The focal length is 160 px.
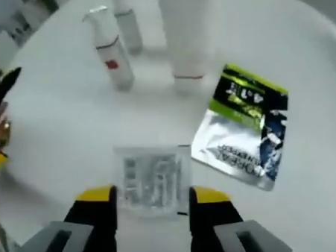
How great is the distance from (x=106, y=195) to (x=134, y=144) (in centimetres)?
10.9

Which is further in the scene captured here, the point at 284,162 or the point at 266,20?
the point at 266,20

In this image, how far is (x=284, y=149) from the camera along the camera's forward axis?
0.590 ft

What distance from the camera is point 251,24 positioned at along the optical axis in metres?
0.304

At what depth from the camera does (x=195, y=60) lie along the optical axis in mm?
169

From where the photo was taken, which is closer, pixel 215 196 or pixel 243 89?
pixel 215 196

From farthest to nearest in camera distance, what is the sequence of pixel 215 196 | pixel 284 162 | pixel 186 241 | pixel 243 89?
pixel 243 89 > pixel 284 162 > pixel 186 241 > pixel 215 196

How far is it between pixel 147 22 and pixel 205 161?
0.334 m

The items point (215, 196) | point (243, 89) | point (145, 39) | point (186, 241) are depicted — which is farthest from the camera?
point (145, 39)

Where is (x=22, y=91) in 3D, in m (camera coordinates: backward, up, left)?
(-0.266, 0.085, 0.368)

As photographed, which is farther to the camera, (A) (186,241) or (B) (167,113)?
(B) (167,113)

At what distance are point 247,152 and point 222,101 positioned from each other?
0.077 metres

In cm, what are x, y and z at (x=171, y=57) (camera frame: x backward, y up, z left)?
(-17.3, 7.9, -0.4)

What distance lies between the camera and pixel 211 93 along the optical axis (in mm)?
223

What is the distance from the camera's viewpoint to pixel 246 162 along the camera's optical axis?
0.176 meters

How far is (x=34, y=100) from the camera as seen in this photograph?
0.810 feet

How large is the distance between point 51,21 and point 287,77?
0.872 meters

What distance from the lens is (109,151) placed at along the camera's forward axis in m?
0.196

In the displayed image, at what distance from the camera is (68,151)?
19.8cm

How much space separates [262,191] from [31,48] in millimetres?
738

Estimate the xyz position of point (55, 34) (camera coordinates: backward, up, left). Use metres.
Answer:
(-0.363, 0.305, 0.370)

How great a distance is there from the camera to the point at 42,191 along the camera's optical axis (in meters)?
0.171

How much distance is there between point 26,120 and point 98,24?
0.832ft
